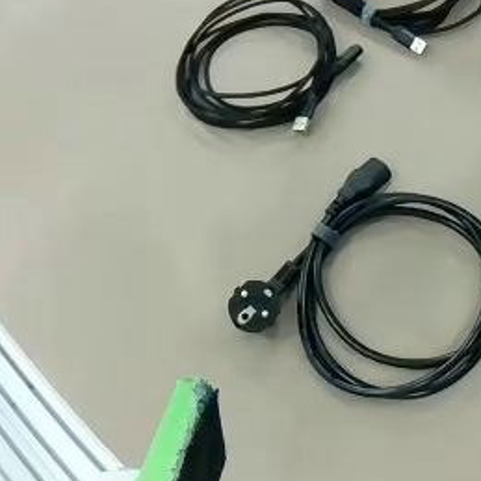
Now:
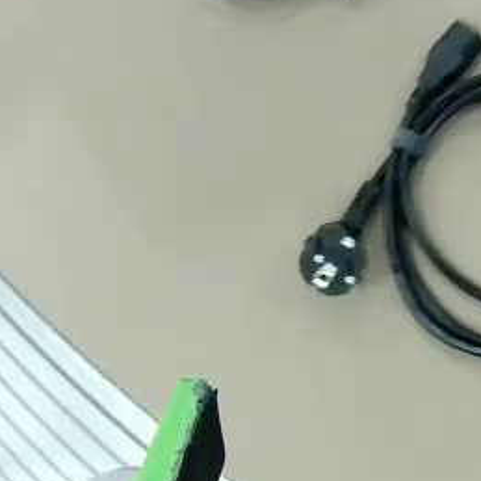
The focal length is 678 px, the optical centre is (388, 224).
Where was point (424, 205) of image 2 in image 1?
[330, 282]
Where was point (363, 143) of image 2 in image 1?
[291, 238]
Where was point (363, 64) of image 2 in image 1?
[300, 183]
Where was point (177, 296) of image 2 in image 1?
[127, 335]
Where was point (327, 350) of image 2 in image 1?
[240, 386]
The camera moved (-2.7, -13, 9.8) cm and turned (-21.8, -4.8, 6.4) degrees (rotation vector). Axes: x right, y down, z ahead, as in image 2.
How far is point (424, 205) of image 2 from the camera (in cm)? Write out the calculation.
Match in image 1: (330, 282)
Lens distortion: small
Corrected for the turn = (330, 282) rotated by (21.8, 4.8, -6.4) degrees = (378, 22)
Shift in y = 22 - 205 = -183 px
Pixels from centre = 22 - 224 = -202 px
Depth = (focal length × move down - pixels from centre × move ahead) / shift = (678 × (-13) - (-202) × 9.8) / (-183) = (-8814 - (-1979.6)) / (-183) = -6834.4 / (-183) = 37.3 cm
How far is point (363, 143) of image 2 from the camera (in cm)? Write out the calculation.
Match in image 1: (291, 238)
Lens distortion: small
Corrected for the turn = (291, 238) rotated by (21.8, 4.8, -6.4) degrees = (332, -21)
Shift in y = -21 - 143 = -164 px
Pixels from centre = -21 - 224 = -245 px
Depth = (focal length × move down - pixels from centre × move ahead) / shift = (678 × (-13) - (-245) × 9.8) / (-164) = (-8814 - (-2401)) / (-164) = -6413 / (-164) = 39.1 cm
